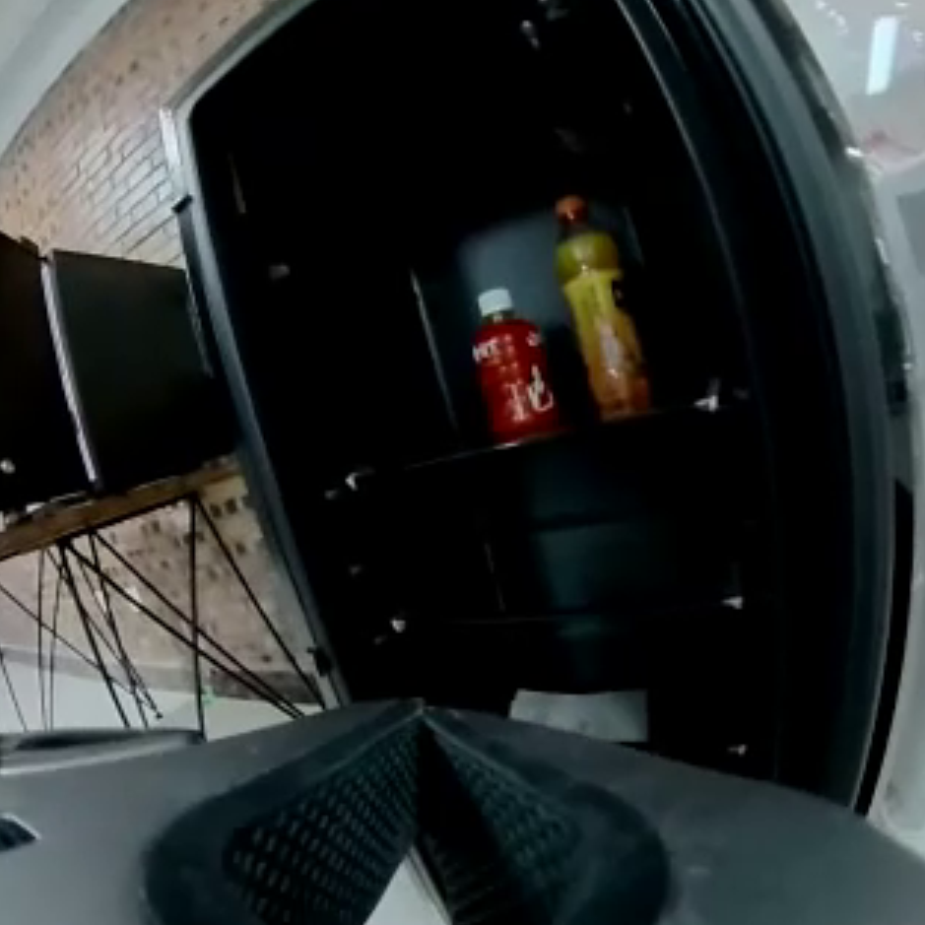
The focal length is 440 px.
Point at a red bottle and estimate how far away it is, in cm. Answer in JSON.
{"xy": [509, 353], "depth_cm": 40.9}
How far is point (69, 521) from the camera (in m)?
0.529
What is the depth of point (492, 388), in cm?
42.5
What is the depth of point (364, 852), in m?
0.082
